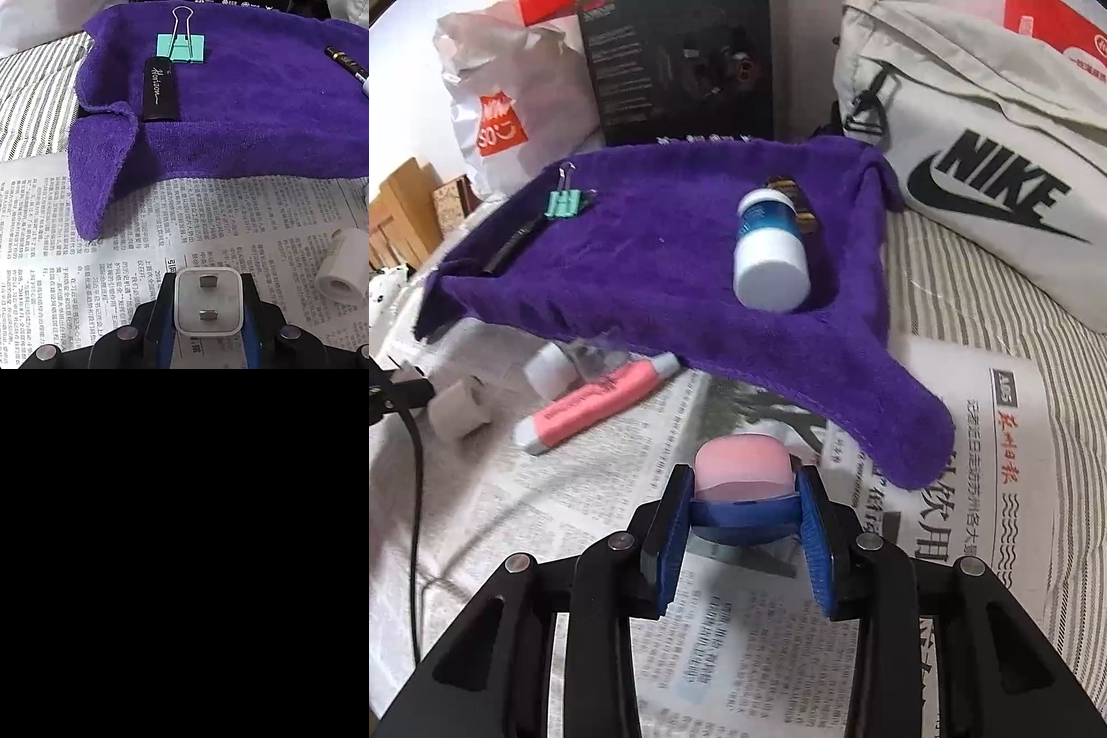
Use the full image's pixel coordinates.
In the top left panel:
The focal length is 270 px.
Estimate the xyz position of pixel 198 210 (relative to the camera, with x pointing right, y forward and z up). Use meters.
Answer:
(0.008, 0.149, -0.014)

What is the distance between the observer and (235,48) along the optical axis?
248mm

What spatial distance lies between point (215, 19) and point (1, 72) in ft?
0.791

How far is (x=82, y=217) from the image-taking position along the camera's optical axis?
0.405 ft

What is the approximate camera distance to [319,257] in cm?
13.6

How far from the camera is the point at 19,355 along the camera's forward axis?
3.81 inches

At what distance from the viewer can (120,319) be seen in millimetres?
114

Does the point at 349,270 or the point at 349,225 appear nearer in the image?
the point at 349,270

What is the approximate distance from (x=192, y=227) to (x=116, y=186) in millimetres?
47

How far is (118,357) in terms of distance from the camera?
6.3 centimetres

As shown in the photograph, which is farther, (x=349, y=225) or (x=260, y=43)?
(x=260, y=43)

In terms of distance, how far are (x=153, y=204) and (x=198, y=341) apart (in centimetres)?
7.7

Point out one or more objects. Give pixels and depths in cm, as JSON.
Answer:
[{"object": "small white roll", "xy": [343, 272], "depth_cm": 10.9}, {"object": "dark pen", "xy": [344, 63], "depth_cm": 25.6}, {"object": "teal binder clip", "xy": [180, 46], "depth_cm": 21.9}, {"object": "newspaper", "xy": [35, 240], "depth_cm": 13.2}, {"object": "white plug adapter", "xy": [208, 300], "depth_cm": 9.7}, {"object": "purple towel", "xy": [256, 113], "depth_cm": 19.1}]

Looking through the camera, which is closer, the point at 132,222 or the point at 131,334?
the point at 131,334

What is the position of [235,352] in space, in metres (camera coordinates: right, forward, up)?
(0.023, 0.106, -0.077)

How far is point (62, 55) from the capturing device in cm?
24.6

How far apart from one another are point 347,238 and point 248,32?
0.247 metres

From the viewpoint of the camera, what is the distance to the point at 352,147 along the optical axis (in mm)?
143
